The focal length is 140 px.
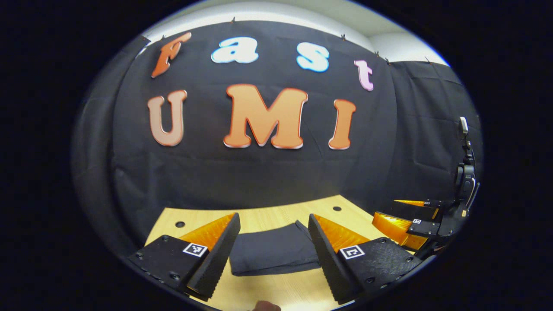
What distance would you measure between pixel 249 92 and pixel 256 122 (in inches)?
6.48

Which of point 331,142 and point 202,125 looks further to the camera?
point 331,142

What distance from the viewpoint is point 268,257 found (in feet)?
1.220

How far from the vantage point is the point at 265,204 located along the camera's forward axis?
766mm

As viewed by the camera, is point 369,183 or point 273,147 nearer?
point 273,147

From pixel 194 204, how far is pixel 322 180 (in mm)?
787

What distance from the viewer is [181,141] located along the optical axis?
53.6cm

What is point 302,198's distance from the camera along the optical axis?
0.835 metres

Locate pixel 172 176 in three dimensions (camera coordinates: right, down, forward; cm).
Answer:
(-53.6, 11.2, 55.8)

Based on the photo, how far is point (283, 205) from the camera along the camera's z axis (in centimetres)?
80.5

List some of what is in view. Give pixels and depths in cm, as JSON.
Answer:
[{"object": "dark jeans", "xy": [272, 251], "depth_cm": 40.4}, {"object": "light wooden table", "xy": [259, 218], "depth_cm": 64.4}]

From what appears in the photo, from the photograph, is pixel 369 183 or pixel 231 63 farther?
pixel 369 183

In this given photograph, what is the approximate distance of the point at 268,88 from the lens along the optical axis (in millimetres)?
573

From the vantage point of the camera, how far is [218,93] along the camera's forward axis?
521 millimetres

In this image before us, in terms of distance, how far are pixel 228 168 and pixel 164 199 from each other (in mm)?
450

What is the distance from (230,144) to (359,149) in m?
0.823

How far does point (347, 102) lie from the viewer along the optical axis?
0.701 m

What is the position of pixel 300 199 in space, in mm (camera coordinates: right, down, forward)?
(156, 304, 833)
